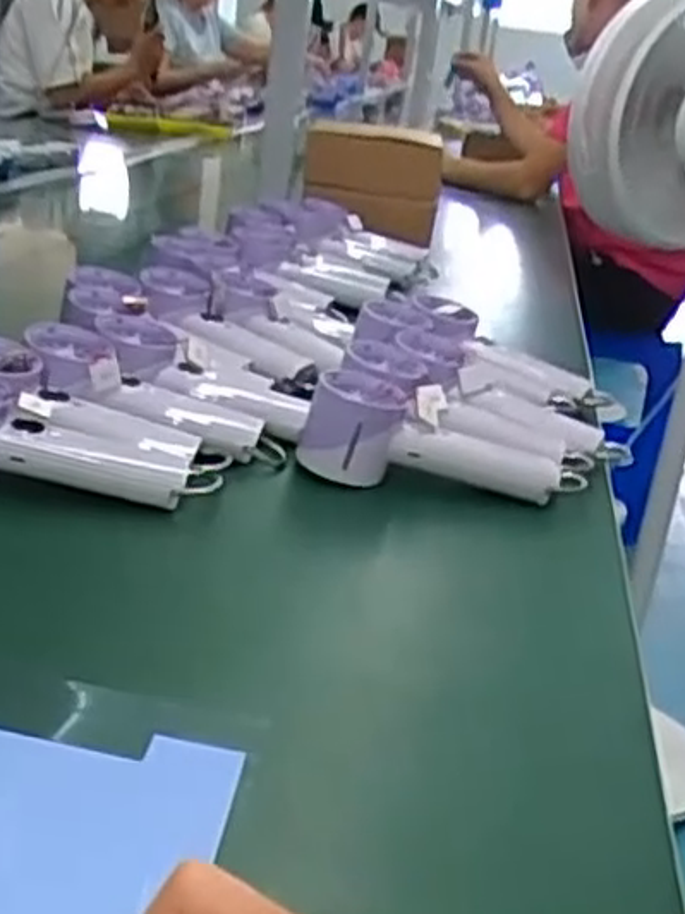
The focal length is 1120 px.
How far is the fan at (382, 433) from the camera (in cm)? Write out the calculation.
Edges: (309, 405), (561, 489)
Actual span ≈ 18.6 cm
Span in the image = √((561 − 309)² + (489 − 405)²) = 266 px
Distance from the camera = focal length × actual span ÷ span in the image = 1120 × 18.6 ÷ 266 = 78.3 cm
